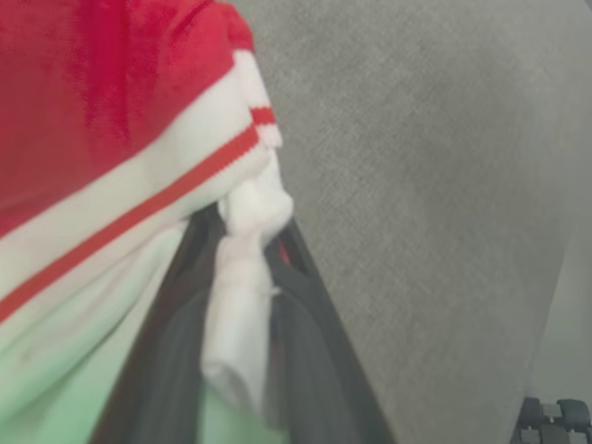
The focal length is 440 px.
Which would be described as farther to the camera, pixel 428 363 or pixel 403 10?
pixel 403 10

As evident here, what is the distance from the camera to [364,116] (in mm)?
217

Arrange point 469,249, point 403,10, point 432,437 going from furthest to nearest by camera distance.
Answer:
1. point 403,10
2. point 469,249
3. point 432,437

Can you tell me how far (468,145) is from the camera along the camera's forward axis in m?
0.240

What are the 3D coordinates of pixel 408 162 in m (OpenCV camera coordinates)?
(0.054, -0.029, 0.217)

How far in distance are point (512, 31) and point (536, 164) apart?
10.9cm

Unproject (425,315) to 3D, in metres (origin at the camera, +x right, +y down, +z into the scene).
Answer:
(0.052, 0.038, 0.187)

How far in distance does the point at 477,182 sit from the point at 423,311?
0.270 ft

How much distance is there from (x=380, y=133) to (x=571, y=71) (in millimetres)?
175

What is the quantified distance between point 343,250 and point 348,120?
0.222 ft

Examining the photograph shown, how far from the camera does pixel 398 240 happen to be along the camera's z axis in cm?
19.6

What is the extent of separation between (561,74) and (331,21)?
0.550ft

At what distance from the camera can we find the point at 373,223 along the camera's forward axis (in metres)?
0.193

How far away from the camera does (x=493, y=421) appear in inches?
7.17

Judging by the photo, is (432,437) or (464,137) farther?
(464,137)

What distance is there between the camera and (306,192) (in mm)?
184

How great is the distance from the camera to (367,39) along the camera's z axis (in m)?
0.243

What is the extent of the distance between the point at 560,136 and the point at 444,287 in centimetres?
14.3

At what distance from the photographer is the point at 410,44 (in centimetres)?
25.6

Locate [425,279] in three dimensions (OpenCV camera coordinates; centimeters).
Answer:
(5.4, 2.4, 19.4)

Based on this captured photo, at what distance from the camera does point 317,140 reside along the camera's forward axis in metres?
0.198

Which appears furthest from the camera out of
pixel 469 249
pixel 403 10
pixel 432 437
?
pixel 403 10

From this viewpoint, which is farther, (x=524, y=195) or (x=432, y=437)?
(x=524, y=195)
